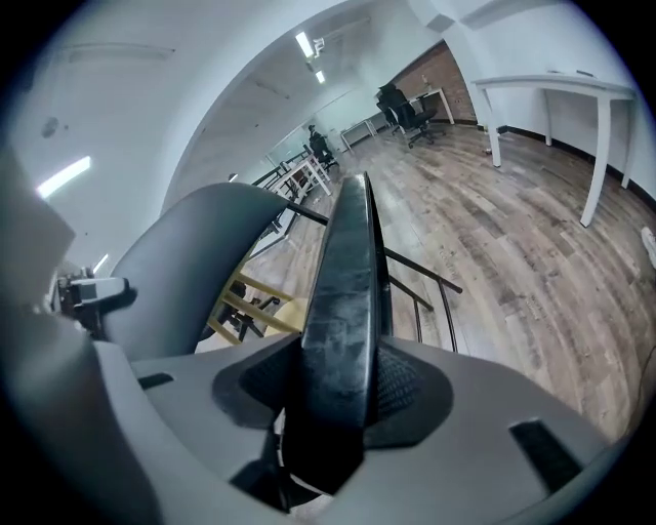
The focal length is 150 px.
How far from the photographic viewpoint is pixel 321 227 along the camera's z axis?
6.704 ft

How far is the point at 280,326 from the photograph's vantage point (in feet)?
1.63

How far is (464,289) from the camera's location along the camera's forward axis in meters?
0.61

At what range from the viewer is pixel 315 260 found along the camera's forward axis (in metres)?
1.58

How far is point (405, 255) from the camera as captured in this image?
96.5 cm
